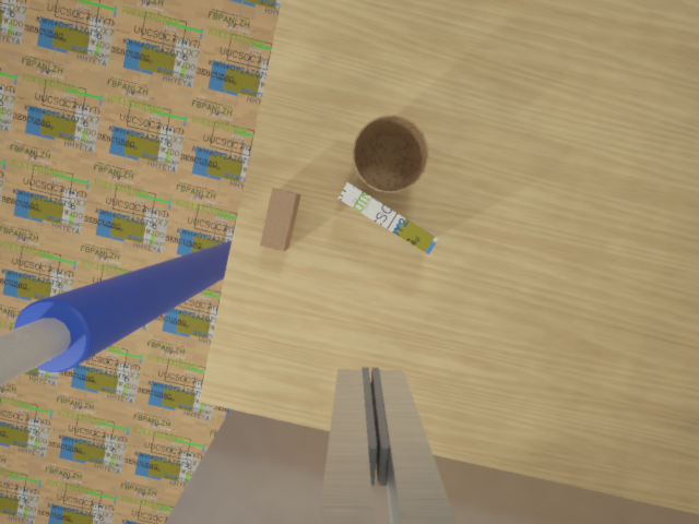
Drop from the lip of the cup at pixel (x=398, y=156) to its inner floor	7cm
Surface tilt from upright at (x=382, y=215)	90°
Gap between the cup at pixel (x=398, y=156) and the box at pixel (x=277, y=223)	7cm
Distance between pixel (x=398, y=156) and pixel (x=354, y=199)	10cm
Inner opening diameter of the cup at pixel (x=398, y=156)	7cm
